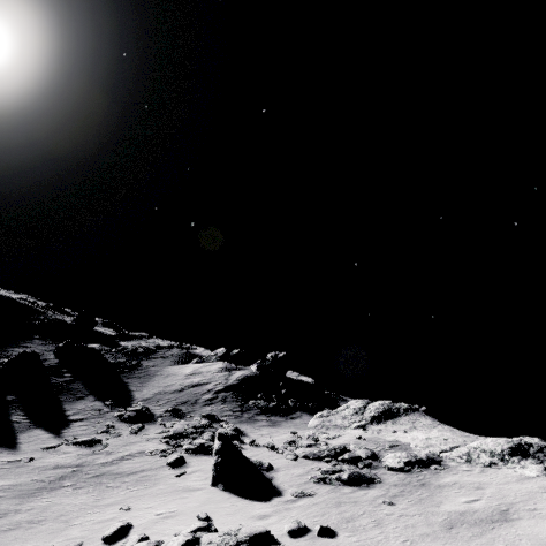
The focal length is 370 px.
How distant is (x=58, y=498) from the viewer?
55.7ft

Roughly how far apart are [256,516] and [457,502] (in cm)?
787

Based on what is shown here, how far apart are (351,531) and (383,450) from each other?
34.0ft

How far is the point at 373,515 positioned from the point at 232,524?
525 cm

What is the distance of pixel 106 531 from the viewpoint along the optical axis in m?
13.3

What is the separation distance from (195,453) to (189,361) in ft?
79.9

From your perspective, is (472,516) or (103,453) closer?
(472,516)

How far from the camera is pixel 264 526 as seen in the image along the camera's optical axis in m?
12.0

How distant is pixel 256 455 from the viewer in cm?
2141

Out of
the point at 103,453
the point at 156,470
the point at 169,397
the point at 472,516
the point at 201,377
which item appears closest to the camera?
the point at 472,516

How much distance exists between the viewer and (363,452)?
66.5 feet

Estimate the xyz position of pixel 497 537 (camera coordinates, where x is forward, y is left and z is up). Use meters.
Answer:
(10.88, -6.90, -8.27)

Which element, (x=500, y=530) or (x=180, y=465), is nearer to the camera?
(x=500, y=530)

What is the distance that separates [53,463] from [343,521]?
18.2 m

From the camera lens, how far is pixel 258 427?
28.0 metres

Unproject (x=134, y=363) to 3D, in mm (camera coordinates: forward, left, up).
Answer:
(43158, 16530, -11308)

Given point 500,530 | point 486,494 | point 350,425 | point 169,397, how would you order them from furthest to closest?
point 169,397
point 350,425
point 486,494
point 500,530

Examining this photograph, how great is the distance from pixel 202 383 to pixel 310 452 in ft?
62.9

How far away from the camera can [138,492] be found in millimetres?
17487

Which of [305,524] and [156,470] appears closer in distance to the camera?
[305,524]

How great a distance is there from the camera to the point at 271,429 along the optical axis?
27.9m

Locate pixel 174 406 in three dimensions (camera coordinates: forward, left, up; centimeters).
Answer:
(3223, 882, -1231)

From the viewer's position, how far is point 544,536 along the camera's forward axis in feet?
35.2
